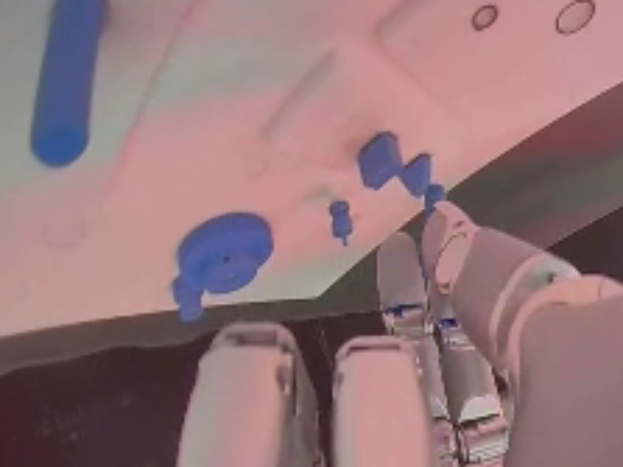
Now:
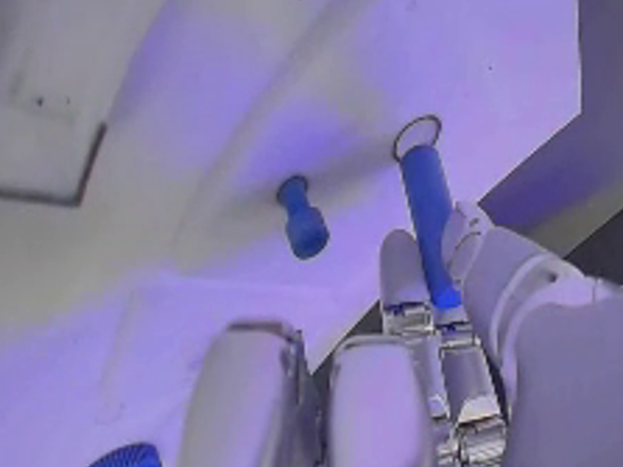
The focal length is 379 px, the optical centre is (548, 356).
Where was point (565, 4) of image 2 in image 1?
out of view
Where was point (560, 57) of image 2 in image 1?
out of view
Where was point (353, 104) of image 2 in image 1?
out of view
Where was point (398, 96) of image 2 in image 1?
out of view
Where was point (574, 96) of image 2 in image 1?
out of view
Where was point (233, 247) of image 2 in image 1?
[421, 45]
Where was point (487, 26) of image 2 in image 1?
out of view
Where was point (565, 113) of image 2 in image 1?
out of view
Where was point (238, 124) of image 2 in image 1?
out of view
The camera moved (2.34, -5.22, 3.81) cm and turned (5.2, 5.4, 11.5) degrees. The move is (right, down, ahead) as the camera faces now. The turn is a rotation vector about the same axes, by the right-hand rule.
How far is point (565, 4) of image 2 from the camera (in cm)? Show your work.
In image 1: out of view, so can't triangulate
Depth ~ 13.4 cm
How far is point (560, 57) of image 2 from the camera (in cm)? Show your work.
In image 1: out of view, so can't triangulate
Depth ~ 16.6 cm
